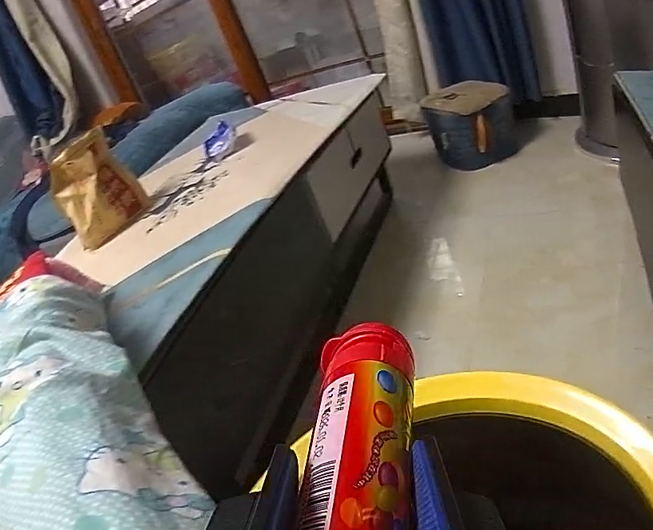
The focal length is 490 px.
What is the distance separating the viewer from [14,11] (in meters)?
2.076

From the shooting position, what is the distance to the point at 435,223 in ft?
4.713

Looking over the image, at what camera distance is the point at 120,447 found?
309mm

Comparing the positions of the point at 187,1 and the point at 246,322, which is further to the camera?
the point at 187,1

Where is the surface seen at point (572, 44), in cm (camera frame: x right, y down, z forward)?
(78.9, -76.4, 136.8)

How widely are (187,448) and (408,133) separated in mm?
1708

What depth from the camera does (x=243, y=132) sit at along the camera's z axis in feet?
4.559

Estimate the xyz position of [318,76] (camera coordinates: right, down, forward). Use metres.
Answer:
(-0.048, -0.954, 2.352)

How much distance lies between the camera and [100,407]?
1.157 ft

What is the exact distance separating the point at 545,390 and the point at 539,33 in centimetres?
182.2

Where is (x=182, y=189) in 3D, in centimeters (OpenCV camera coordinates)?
(-35.0, -19.1, 116.4)

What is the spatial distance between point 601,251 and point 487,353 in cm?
43.7

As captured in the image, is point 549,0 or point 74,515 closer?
point 74,515

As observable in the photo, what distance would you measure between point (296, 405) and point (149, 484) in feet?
2.450

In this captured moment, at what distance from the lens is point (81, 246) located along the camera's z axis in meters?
1.148

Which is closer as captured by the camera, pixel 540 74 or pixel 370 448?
pixel 370 448

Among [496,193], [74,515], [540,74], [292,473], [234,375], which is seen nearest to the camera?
[292,473]

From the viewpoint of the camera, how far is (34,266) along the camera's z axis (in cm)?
65.9

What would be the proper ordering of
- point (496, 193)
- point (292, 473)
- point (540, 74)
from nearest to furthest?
point (292, 473)
point (496, 193)
point (540, 74)

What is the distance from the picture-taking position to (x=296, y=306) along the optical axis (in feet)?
3.314

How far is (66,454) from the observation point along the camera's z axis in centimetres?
28.8

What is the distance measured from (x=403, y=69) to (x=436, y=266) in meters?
0.948

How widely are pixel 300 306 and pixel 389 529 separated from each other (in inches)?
36.91
